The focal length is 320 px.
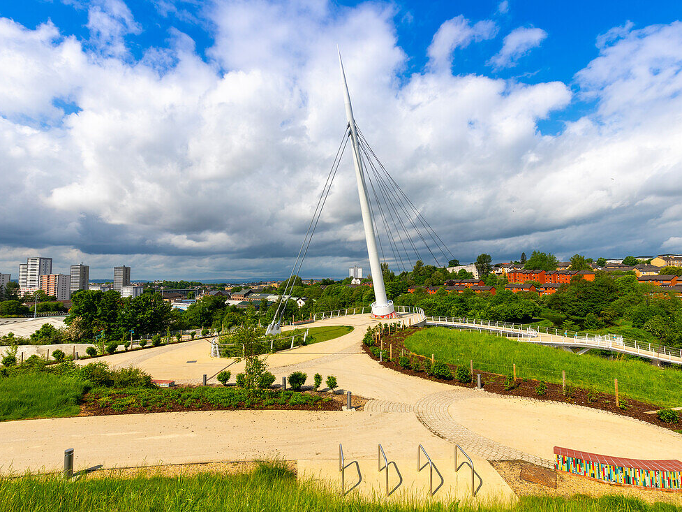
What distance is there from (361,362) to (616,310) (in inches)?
2359

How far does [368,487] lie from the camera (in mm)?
7128

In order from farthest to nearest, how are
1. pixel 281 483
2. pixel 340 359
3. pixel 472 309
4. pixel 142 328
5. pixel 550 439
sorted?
pixel 472 309 > pixel 142 328 > pixel 340 359 > pixel 550 439 > pixel 281 483

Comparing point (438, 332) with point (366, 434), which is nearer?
point (366, 434)

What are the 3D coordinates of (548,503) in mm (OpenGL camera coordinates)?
(4029, -4833, -6294)

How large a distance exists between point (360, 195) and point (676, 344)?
37906 millimetres

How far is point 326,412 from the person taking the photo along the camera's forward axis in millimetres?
12244

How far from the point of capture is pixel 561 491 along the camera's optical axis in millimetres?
7338

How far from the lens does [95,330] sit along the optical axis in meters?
30.0

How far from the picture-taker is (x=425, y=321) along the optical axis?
37.0 m

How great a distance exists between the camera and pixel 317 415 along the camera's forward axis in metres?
12.0

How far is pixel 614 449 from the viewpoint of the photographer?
31.6 feet

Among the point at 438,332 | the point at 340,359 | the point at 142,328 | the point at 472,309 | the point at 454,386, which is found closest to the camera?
the point at 454,386

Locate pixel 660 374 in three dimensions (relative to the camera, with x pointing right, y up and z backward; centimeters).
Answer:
(1967, -734, -2005)

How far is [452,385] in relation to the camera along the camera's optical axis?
51.6ft

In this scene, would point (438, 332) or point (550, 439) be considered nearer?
point (550, 439)

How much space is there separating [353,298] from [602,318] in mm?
47275

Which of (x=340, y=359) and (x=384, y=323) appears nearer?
(x=340, y=359)

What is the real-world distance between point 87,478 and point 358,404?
345 inches

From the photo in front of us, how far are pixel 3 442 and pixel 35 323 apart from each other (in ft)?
119

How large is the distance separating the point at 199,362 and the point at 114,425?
9.75 m

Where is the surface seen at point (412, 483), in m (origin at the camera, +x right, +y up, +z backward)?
(1.64, -5.25, -7.38)

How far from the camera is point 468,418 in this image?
11760 mm
